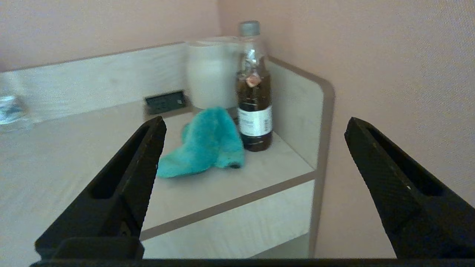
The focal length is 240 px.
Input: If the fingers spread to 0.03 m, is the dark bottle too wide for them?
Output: yes
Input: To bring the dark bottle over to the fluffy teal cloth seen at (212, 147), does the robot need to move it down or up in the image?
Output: down
